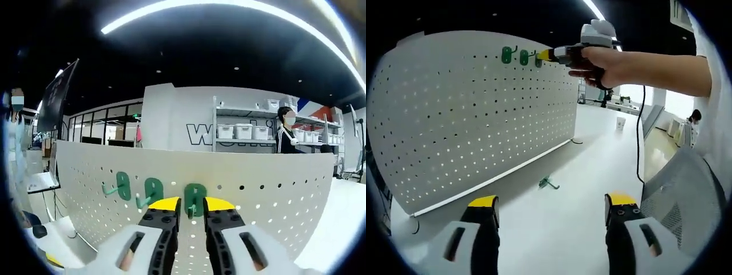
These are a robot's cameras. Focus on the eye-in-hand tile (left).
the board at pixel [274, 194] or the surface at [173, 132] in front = the board at pixel [274, 194]
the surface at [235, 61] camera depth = 1.84 metres
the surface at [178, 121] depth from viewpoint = 2.73 metres
